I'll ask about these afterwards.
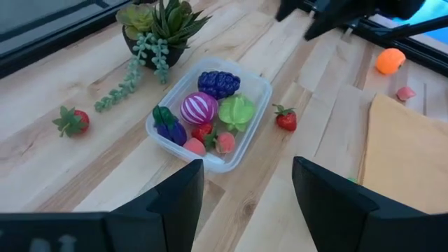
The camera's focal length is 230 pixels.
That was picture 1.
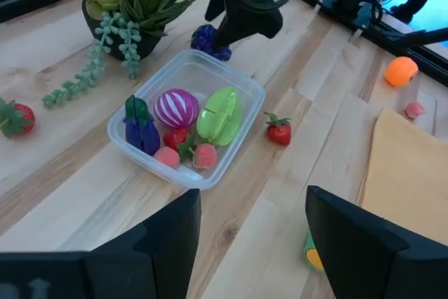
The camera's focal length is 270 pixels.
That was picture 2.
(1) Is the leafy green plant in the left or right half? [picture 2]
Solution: left
